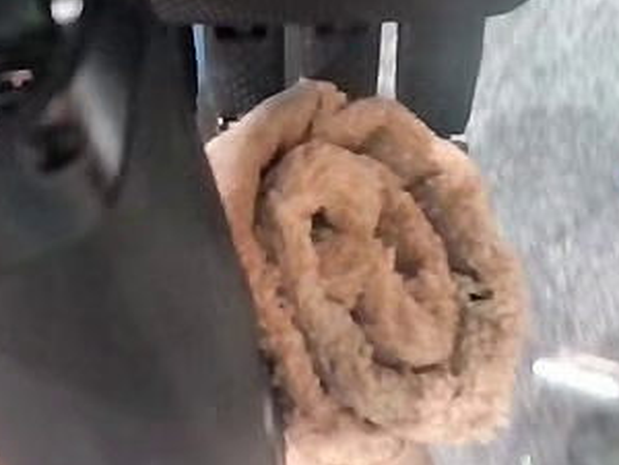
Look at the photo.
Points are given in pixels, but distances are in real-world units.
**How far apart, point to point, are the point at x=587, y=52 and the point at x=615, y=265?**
16.2 cm

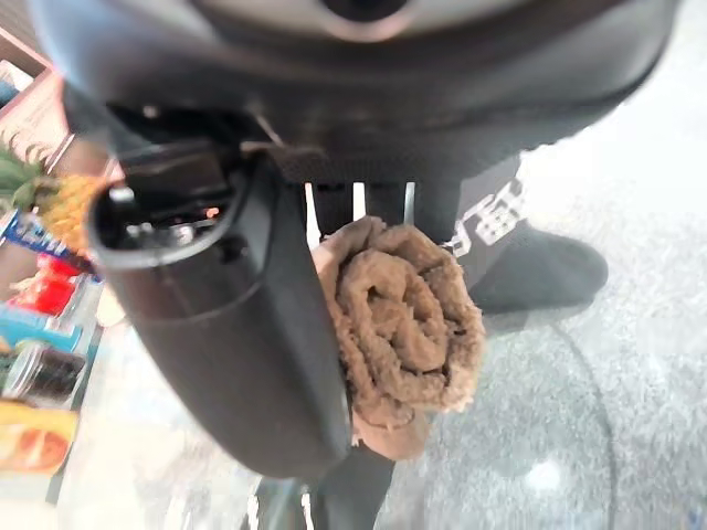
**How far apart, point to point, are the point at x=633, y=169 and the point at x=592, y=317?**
22.8 cm

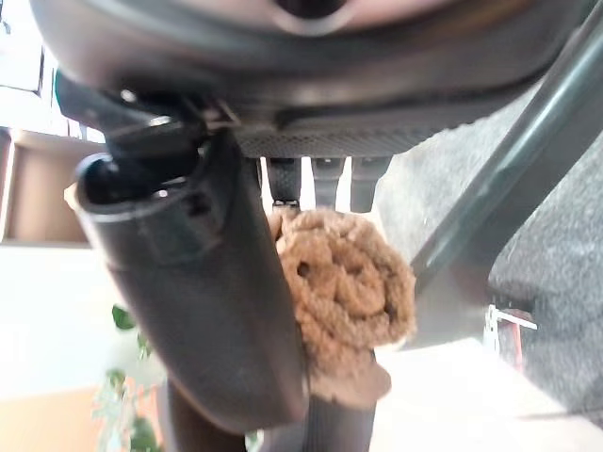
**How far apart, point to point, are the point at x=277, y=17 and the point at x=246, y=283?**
5.2 cm

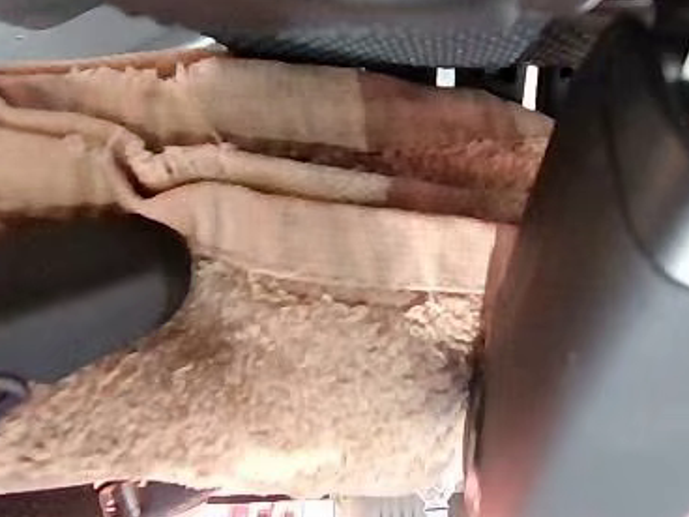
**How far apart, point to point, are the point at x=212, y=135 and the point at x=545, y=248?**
6.3 cm

